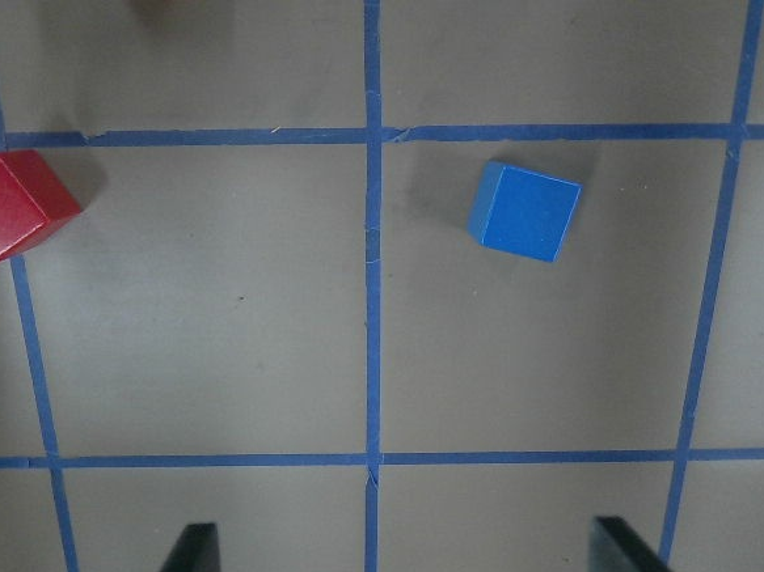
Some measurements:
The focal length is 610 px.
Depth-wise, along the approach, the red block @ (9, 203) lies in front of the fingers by 212 millimetres.
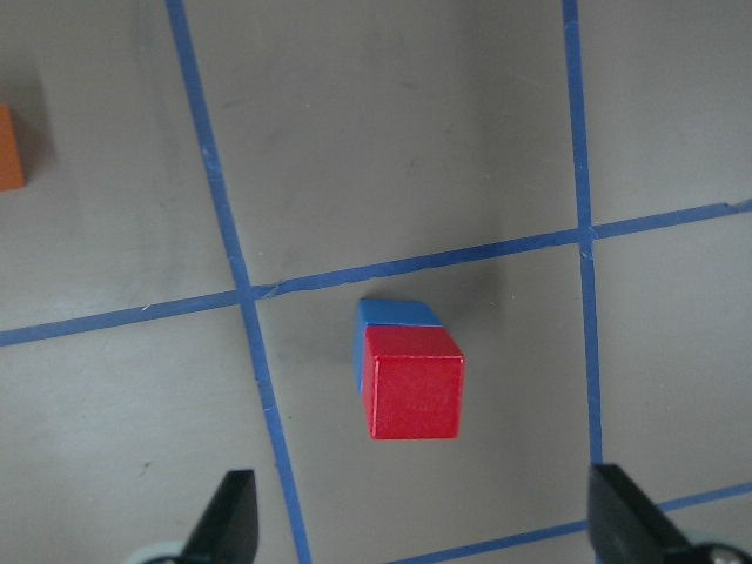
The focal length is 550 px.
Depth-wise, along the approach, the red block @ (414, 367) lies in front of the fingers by 124 millimetres.
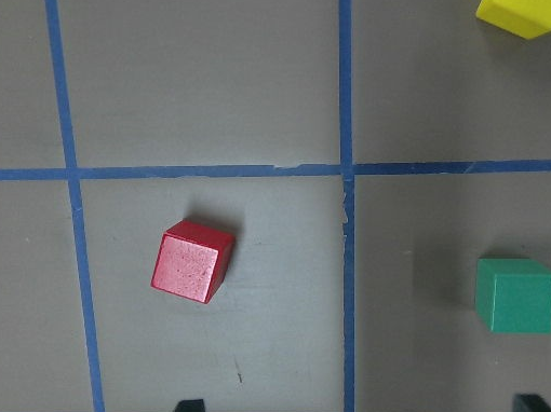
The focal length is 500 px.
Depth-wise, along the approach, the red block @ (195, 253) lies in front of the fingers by 238 millimetres.
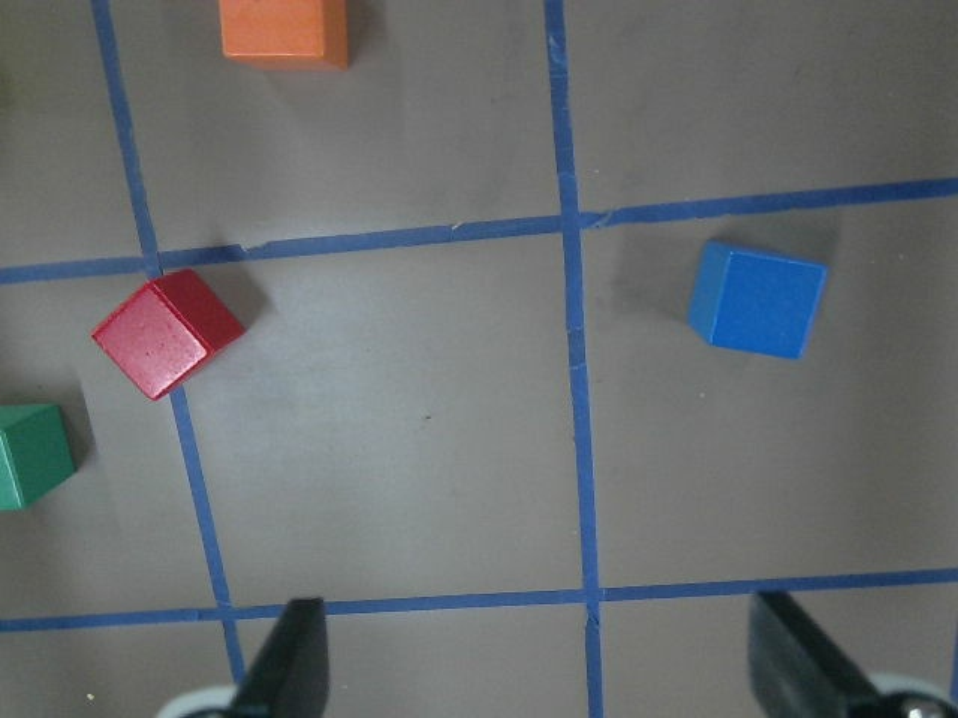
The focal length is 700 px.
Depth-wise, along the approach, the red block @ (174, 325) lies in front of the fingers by 213 millimetres.
